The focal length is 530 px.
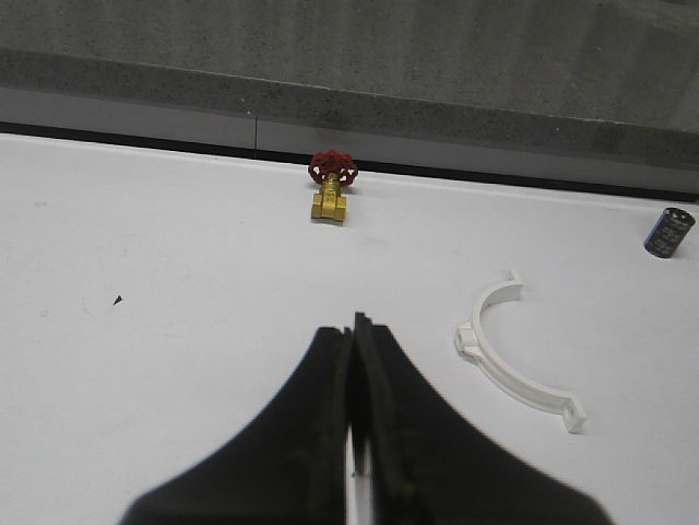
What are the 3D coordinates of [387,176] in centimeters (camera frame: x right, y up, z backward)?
(4.2, 7.1, -61.9)

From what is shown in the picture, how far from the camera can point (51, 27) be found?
0.574 m

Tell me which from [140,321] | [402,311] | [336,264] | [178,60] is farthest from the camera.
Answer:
[178,60]

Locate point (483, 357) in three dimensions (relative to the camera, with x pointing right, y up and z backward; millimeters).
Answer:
(102, -92, -414)

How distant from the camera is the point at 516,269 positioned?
519mm

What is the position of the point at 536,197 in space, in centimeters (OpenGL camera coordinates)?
(21.6, 4.7, -62.3)

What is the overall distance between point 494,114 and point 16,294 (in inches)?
18.60

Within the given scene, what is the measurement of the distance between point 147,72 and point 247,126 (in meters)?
0.110

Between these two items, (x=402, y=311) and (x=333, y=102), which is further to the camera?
(x=333, y=102)

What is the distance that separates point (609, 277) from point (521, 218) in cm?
10.8

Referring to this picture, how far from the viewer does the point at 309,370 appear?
0.100 metres

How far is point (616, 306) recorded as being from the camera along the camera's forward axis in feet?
1.626

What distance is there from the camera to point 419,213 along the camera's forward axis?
57.0cm

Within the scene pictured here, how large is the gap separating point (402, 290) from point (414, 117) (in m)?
0.204

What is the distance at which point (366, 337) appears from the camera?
0.116 metres

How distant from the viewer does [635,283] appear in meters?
0.523

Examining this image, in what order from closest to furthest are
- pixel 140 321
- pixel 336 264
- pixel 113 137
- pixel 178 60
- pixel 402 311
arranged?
1. pixel 140 321
2. pixel 402 311
3. pixel 336 264
4. pixel 178 60
5. pixel 113 137

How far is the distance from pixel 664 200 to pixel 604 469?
1.349ft

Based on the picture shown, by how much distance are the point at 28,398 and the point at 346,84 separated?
1.313ft

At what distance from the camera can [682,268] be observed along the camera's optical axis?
0.551 metres

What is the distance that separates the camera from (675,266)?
55.3 centimetres

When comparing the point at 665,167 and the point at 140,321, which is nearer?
the point at 140,321
